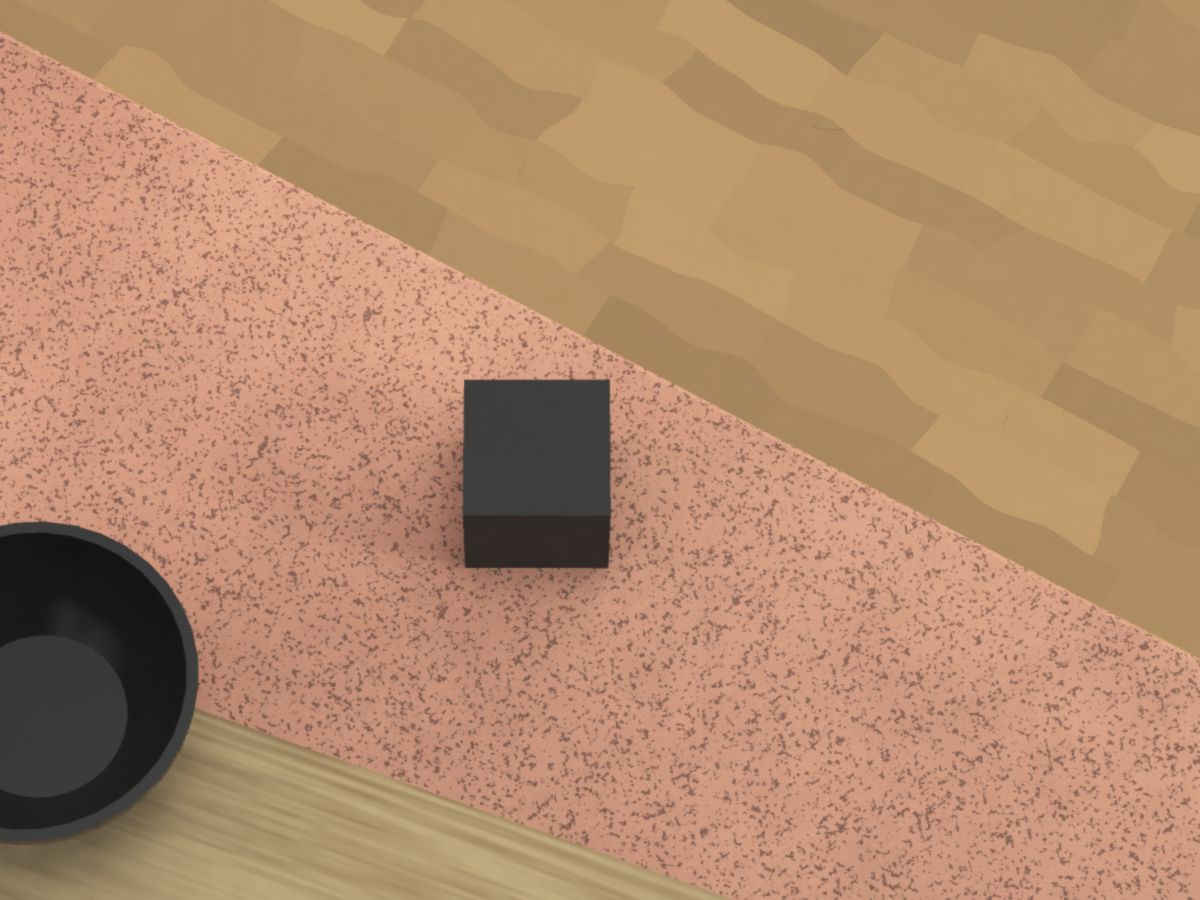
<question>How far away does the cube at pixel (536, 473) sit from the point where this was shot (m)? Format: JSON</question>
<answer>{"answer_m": 1.055}</answer>
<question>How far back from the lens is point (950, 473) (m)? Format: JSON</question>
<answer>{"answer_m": 2.030}</answer>
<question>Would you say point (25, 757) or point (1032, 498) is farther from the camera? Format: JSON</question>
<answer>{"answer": "point (1032, 498)"}</answer>
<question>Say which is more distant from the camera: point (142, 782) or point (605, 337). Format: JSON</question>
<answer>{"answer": "point (605, 337)"}</answer>
